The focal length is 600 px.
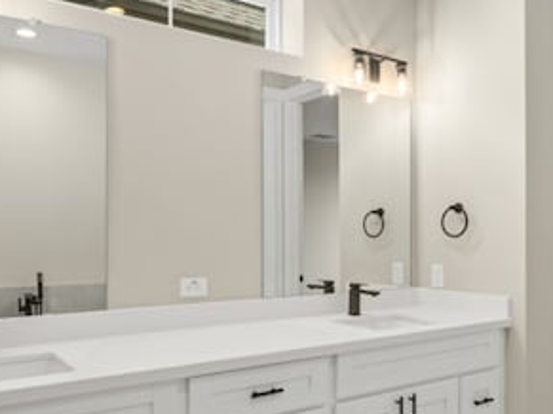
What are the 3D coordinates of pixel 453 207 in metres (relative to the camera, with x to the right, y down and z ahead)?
(0.85, 0.01, 2.94)

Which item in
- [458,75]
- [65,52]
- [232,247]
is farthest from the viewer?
[458,75]

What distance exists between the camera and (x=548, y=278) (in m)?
2.77

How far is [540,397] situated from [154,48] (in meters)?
2.25

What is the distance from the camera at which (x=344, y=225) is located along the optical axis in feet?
9.43

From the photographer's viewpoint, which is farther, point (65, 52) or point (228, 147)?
point (228, 147)

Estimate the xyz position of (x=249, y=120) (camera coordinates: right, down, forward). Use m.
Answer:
(-0.12, -0.37, 2.60)

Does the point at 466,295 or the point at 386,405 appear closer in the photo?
the point at 386,405

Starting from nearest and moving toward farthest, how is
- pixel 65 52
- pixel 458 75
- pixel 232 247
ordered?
pixel 65 52 → pixel 232 247 → pixel 458 75

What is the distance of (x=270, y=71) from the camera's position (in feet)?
8.81

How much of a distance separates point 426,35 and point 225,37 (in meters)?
1.11

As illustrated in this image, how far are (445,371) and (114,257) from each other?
4.56 feet

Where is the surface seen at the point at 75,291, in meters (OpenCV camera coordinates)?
(-0.71, 0.30, 2.09)

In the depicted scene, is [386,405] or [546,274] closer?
[386,405]

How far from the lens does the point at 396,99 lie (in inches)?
123

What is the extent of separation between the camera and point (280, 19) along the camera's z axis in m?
2.90

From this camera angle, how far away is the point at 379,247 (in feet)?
9.81

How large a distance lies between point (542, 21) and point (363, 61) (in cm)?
81

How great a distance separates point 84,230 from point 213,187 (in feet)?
1.88

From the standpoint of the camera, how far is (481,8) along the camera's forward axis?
292cm

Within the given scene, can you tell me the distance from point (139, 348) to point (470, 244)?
1702 mm

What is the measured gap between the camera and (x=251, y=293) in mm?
2550

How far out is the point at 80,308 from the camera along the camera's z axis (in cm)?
210
